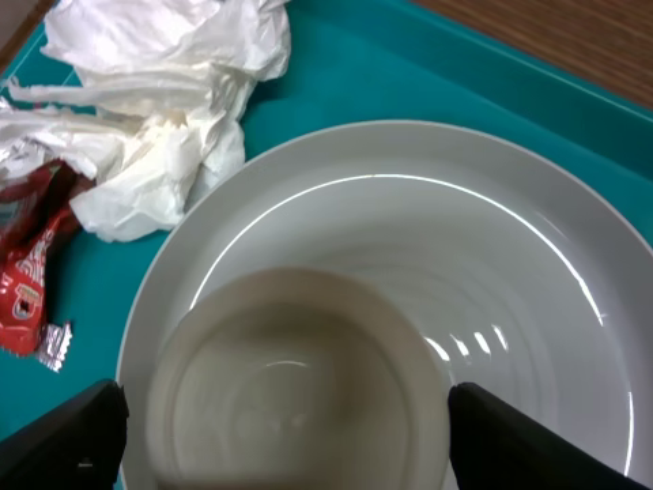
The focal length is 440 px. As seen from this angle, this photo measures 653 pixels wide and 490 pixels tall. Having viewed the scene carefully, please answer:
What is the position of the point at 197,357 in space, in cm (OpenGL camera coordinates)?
(-3.2, -2.8, -10.9)

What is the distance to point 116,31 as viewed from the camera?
0.460ft

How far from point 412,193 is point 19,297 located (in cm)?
15.6

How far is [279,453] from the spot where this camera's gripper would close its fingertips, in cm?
2.0

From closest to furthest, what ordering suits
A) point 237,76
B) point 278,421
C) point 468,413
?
1. point 468,413
2. point 278,421
3. point 237,76

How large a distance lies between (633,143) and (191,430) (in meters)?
0.174

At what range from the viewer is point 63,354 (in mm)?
168

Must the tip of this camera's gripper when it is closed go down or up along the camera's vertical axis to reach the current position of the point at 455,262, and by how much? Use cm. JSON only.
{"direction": "up", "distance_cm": 2.8}

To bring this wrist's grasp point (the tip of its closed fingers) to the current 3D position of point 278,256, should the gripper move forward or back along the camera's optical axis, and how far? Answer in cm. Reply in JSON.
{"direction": "forward", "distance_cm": 7.4}

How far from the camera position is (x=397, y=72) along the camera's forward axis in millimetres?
182

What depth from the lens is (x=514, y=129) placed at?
0.583 ft

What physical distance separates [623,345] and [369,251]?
0.090m

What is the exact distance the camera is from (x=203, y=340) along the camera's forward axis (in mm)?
109

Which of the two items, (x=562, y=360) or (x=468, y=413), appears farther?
(x=562, y=360)

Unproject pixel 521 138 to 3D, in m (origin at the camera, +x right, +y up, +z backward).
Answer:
(0.075, 0.041, -0.177)

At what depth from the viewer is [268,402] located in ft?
0.354

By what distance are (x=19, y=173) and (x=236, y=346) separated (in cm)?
9.4

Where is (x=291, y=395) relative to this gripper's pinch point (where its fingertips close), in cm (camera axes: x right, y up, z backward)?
(0.1, -0.3, -1.4)

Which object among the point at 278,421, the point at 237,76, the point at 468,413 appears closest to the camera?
the point at 468,413

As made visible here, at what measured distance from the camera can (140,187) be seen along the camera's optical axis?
0.150m

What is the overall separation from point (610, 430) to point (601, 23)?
15.7 cm

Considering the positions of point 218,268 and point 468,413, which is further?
point 218,268

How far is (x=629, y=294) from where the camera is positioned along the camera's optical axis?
0.157 m

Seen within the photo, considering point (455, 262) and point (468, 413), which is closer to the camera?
point (468, 413)

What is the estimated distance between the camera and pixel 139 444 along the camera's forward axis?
5.75 inches

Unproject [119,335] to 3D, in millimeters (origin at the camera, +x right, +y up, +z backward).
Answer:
(-83, -36, -169)

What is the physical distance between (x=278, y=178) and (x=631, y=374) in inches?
5.38
